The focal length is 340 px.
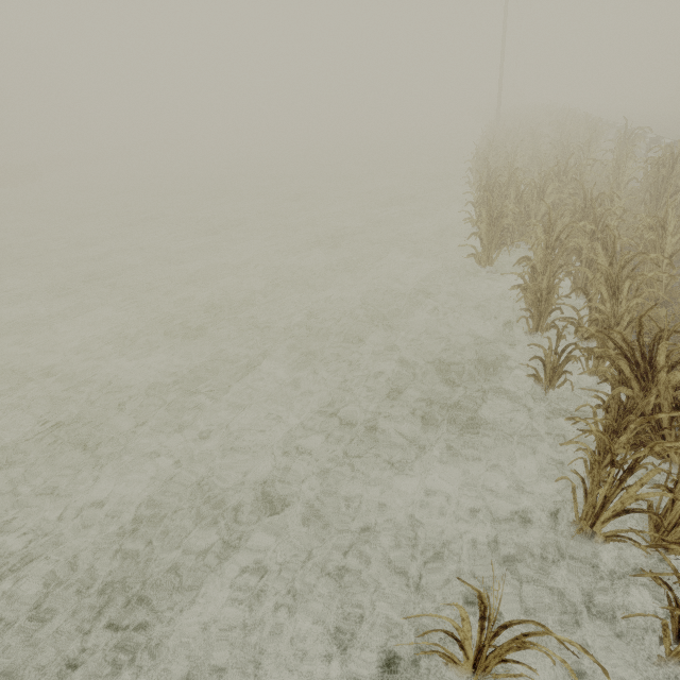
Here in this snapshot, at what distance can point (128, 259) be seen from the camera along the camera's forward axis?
12.3 m

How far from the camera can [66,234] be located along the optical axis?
54.7 feet

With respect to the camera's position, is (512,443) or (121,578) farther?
(512,443)

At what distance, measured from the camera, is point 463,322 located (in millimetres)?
6531

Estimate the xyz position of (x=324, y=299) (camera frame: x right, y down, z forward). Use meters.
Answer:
(-0.36, -0.97, 8.05)

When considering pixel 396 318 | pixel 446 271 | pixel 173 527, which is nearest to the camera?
pixel 173 527

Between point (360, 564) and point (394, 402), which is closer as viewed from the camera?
point (360, 564)

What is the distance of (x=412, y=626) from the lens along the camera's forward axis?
2.83 m

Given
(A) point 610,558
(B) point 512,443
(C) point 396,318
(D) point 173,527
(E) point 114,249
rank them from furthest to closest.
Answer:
(E) point 114,249 > (C) point 396,318 > (B) point 512,443 > (D) point 173,527 > (A) point 610,558

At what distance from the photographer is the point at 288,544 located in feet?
11.5

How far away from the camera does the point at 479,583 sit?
3.02 meters

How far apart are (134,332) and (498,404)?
24.8 ft

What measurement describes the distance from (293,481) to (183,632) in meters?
1.62

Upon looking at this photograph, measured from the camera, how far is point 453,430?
4.44 m

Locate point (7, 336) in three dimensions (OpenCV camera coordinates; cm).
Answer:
(-797, -9, 816)

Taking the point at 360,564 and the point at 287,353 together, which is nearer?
the point at 360,564

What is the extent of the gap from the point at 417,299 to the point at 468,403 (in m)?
3.26

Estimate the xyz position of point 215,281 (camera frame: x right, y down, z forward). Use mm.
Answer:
(-3586, -1694, 9766)

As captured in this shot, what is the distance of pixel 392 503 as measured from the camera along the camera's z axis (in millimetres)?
3727

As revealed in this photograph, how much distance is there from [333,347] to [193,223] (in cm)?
1306
